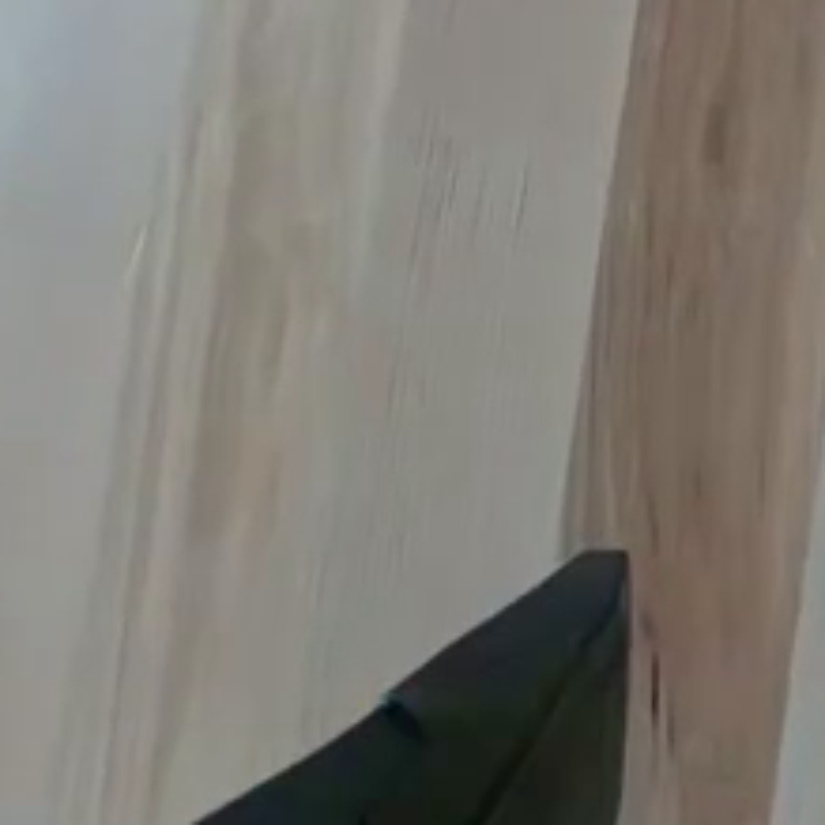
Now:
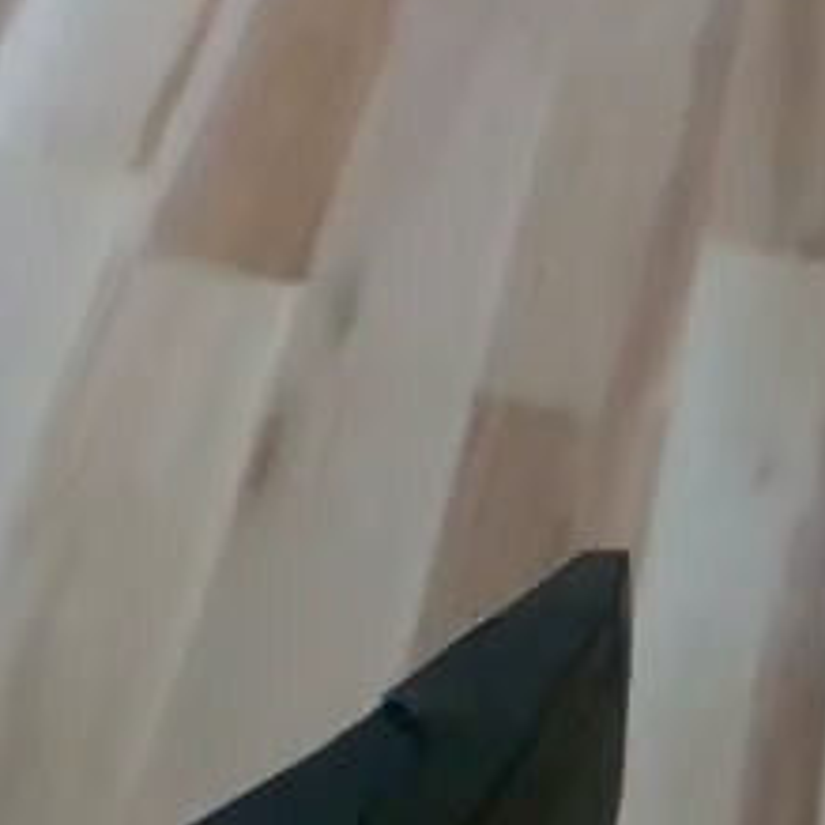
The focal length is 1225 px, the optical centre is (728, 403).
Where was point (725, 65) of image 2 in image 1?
out of view
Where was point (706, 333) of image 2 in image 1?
out of view
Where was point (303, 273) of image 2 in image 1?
out of view
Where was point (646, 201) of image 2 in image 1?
out of view
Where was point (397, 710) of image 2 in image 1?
on the gripper
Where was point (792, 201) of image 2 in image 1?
out of view
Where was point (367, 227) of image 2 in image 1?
out of view
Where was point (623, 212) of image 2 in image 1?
out of view
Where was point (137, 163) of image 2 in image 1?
out of view
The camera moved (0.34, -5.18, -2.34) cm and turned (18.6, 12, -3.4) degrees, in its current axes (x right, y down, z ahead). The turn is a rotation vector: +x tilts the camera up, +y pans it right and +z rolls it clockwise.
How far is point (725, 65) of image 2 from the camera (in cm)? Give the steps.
In image 1: out of view, so can't triangulate
Depth by eye ≈ 31.9 cm
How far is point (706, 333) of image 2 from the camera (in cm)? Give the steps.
In image 1: out of view, so can't triangulate
Depth by eye ≈ 28.7 cm
